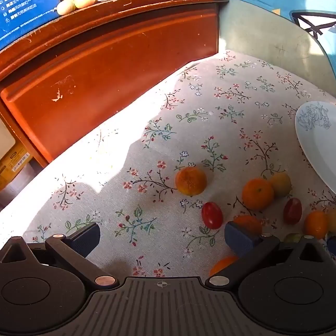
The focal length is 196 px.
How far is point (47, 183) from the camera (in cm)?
23.2
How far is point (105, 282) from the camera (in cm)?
6.0
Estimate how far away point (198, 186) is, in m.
0.184
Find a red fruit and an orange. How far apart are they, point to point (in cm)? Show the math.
Red fruit: pixel (211, 215), depth ≈ 17.2 cm
Orange: pixel (190, 180), depth ≈ 18.3 cm
Difference in the image plane ≈ 3.7 cm
Depth difference = 18.3 - 17.2 = 1.1 cm
Total distance = √(difference in the image plane² + depth difference²) = √(3.7² + 1.1²) = 3.9 cm
